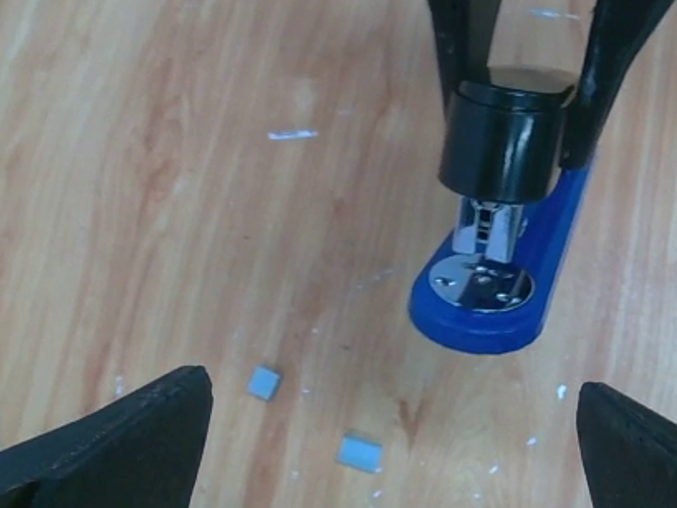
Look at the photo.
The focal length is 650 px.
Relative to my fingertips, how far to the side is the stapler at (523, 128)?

right: 1.1 inches

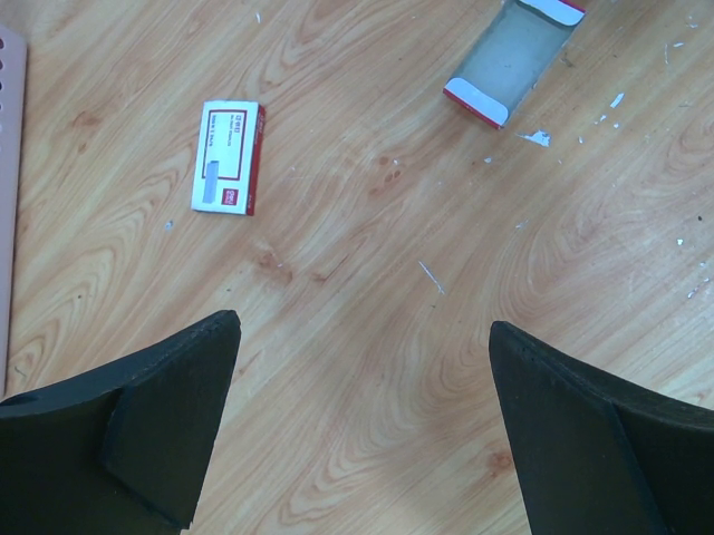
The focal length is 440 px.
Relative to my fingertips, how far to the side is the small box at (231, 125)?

left: 3.3 inches

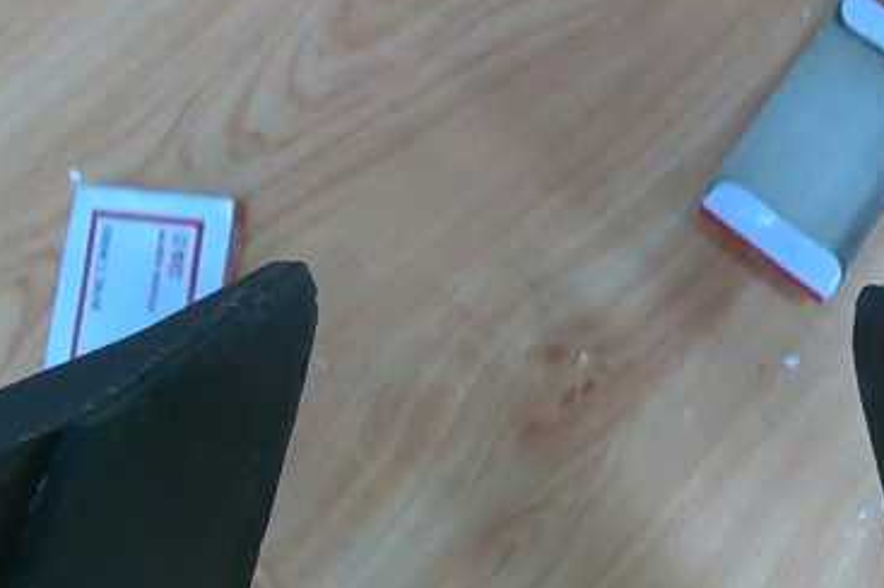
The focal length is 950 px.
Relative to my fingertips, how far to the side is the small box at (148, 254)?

left: 4.0 inches

